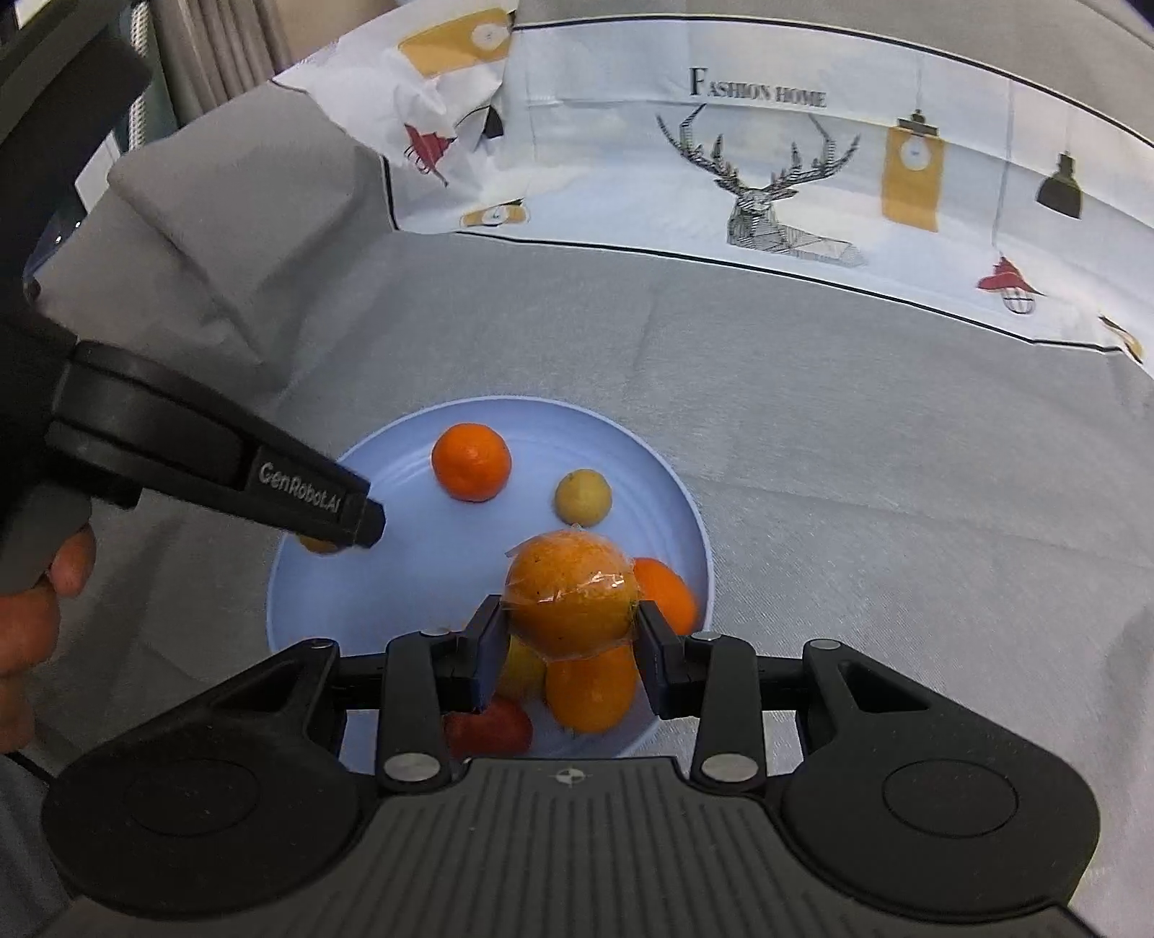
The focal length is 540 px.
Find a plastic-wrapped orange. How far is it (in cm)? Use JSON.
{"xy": [570, 584], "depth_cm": 12.8}
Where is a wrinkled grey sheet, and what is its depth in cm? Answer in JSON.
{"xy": [915, 486], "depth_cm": 24.7}
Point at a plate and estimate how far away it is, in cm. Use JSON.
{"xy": [438, 558], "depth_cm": 24.2}
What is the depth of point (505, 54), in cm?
39.3
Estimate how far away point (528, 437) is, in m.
0.270
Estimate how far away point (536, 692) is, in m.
0.197
